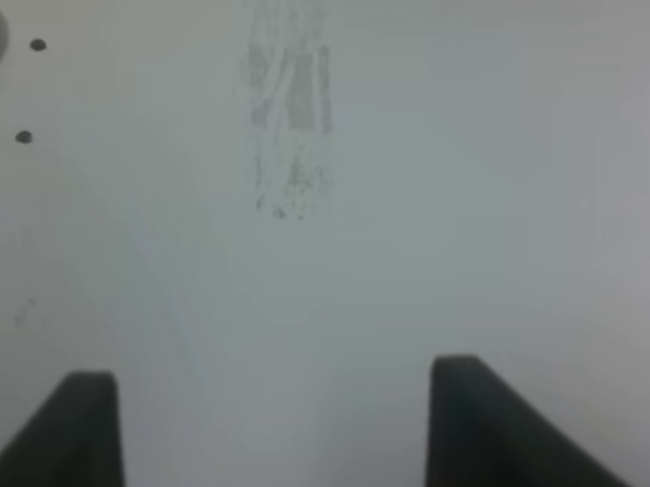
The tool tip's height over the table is twenty-two centimetres.
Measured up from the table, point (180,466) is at zero centimetres.
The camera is thirty-three centimetres above the table.
